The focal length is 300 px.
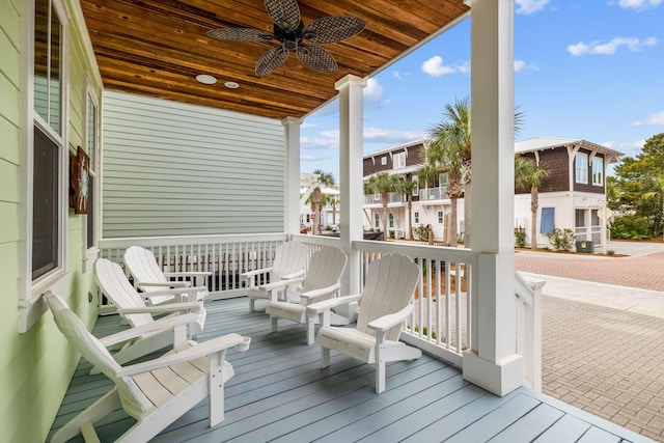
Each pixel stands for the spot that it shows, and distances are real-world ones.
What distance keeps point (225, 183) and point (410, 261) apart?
16.7ft

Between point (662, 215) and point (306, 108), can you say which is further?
point (662, 215)

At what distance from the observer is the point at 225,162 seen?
667 cm

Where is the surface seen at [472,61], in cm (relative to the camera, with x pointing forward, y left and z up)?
(245, -115, 130)

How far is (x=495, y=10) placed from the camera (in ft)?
7.54

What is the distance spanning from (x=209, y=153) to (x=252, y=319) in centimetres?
402

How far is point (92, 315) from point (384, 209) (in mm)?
16865

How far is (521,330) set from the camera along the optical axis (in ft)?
8.93

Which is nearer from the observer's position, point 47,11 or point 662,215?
point 47,11

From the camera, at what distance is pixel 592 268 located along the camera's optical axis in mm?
9977

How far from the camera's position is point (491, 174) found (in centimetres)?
234

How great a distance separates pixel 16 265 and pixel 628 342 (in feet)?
23.1

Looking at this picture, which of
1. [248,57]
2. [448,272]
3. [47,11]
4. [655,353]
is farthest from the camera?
[655,353]

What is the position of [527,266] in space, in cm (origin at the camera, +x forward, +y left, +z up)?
(1052, -687, -157)

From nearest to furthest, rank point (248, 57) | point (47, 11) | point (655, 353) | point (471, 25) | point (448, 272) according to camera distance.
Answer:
point (47, 11), point (471, 25), point (448, 272), point (248, 57), point (655, 353)

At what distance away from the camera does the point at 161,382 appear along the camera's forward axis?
1880 mm

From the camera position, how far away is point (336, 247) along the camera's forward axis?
4125 millimetres

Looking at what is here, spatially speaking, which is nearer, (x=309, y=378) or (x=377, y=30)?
(x=309, y=378)

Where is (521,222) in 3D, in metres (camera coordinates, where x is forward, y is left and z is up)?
(15.37, -9.71, -0.05)

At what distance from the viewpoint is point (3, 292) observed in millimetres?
1270

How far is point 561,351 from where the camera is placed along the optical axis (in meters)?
4.50

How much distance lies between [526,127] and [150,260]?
902 centimetres

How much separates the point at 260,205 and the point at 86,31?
173 inches
